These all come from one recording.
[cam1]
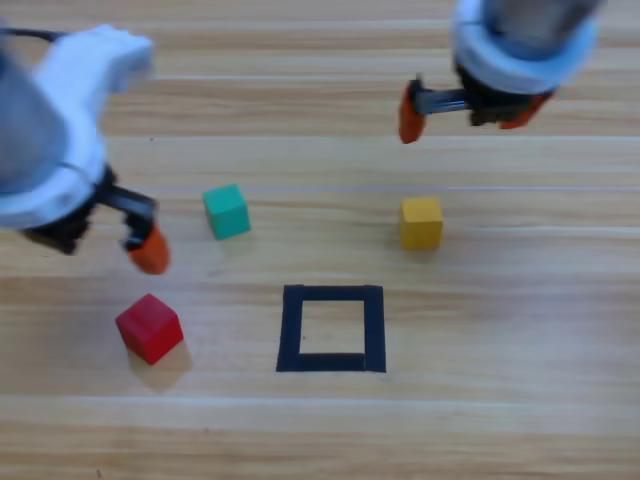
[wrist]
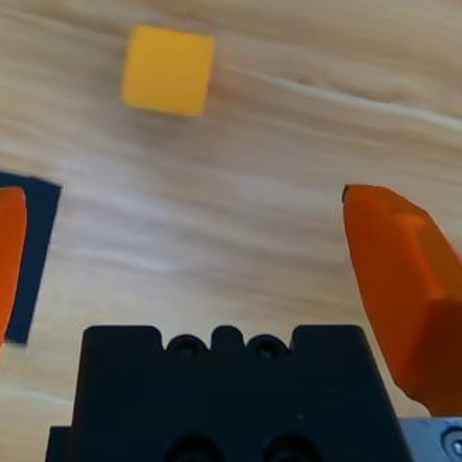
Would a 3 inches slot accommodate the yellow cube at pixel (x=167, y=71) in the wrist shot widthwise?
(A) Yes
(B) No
A

